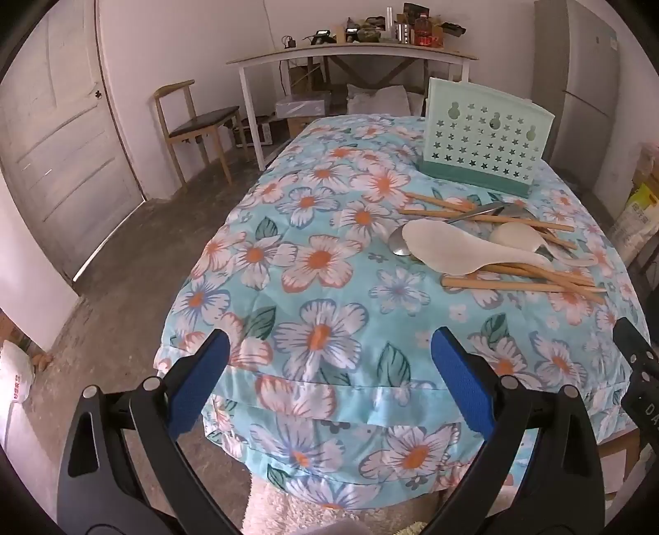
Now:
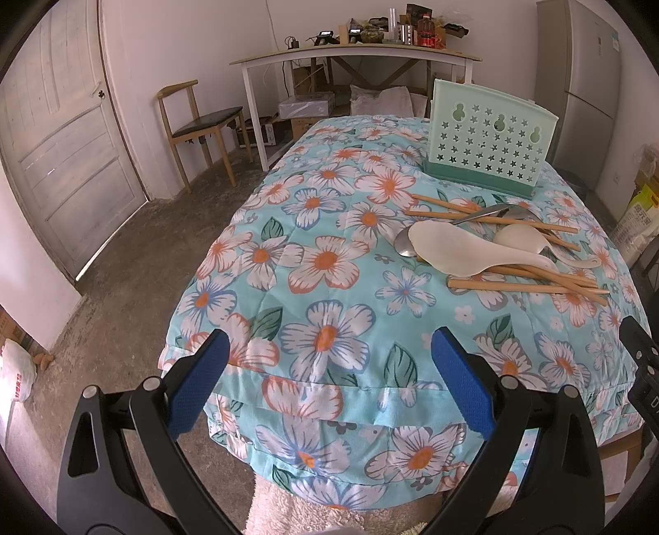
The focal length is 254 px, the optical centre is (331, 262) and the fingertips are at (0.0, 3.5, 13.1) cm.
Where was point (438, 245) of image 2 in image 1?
[432, 244]
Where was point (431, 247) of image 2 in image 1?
[426, 246]
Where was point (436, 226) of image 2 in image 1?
[431, 225]
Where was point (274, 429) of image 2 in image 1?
[268, 428]
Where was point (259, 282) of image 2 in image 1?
[253, 282]
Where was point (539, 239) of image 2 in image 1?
[535, 238]
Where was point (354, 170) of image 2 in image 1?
[348, 169]
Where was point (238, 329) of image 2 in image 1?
[231, 329]
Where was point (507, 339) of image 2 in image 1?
[502, 338]
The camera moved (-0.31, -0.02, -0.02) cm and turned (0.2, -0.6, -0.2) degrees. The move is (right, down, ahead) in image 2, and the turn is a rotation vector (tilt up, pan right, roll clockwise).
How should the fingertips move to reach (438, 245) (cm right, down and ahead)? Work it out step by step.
Match in image 1: (432, 244)
Lens distortion: small
Corrected for the turn = (432, 244) rotated by (-0.2, 0.6, 0.2) degrees = (435, 245)
Disparity in x = 435 - 438 = -3 px, too small to triangulate
Depth by eye ~ 20.6 cm
Right of the camera ~ 9.3 cm
Down from the camera ~ -1.4 cm
From the fingertips = (right, down, depth) - fingertips = (9.3, -1.4, 20.6) - (0.0, 3.5, 13.1) = (9.3, -4.9, 7.5) cm
Would closing now pinch that exact spot? no
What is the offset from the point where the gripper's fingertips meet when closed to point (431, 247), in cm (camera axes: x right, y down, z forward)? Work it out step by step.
Match in image 1: (426, 246)
Lens distortion: small
Corrected for the turn = (426, 246) rotated by (-0.2, 0.6, 0.2) degrees = (429, 247)
Disparity in x = 429 - 431 = -2 px, too small to triangulate
Depth by eye ~ 20.2 cm
Right of the camera ~ 8.5 cm
Down from the camera ~ -1.2 cm
From the fingertips = (right, down, depth) - fingertips = (8.5, -1.2, 20.2) - (0.0, 3.5, 13.1) = (8.5, -4.7, 7.1) cm
Would closing now pinch that exact spot? no
